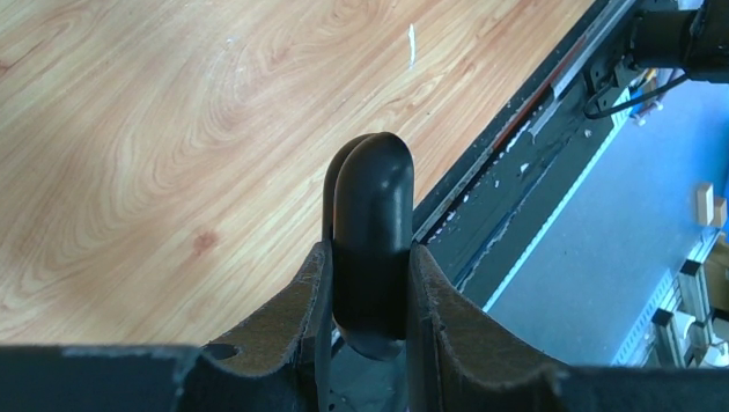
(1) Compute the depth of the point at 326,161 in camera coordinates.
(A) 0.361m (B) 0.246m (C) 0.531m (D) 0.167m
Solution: (A)
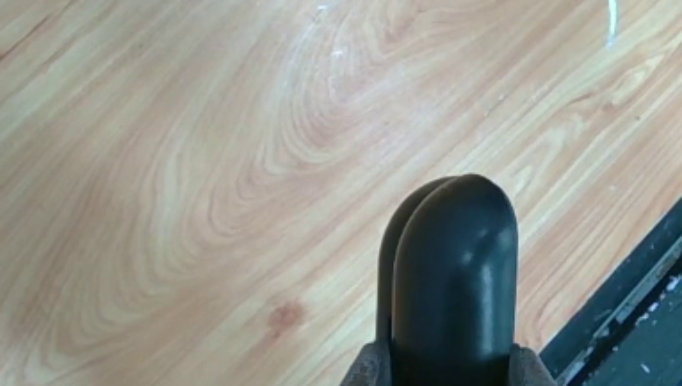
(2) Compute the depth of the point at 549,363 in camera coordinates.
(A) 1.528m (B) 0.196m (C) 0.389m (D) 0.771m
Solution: (C)
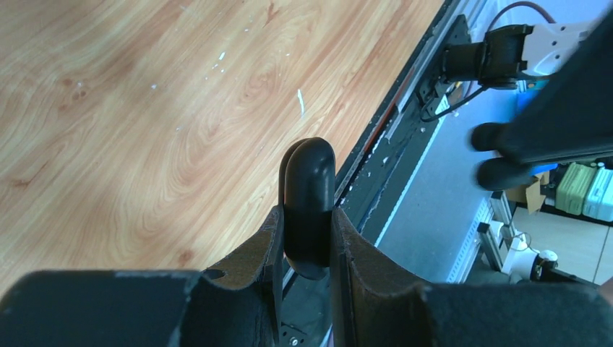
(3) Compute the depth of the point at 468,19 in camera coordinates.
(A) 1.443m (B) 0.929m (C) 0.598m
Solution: (C)
